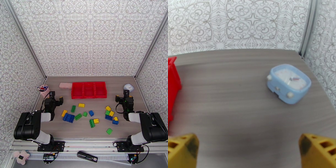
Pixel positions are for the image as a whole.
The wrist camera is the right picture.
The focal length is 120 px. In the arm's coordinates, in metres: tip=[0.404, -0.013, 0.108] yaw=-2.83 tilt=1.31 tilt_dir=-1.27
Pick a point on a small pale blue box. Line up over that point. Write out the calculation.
Small pale blue box: pixel (289, 82)
Spot straight below the gripper: (250, 160)
Error right in the picture ≈ 0.080 m
Error up in the picture ≈ 0.139 m
Picture right, in the arm's axes = (cos(yaw), sin(yaw)) = (cos(-2.83), sin(-2.83)) = (-0.952, -0.307)
Picture up, in the arm's axes = (-sin(yaw), cos(yaw)) = (0.307, -0.952)
Move = error right × picture right + error up × picture up = 0.080 × (-0.952, -0.307) + 0.139 × (0.307, -0.952) = (-0.033, -0.157) m
New position = tip + move = (0.404, -0.013) + (-0.033, -0.157) = (0.371, -0.170) m
Length of the move = √((-0.033)² + (-0.157)²) = 0.160 m
Lined up before the move (within 0.02 m)? 0.160 ≥ 0.02, so no
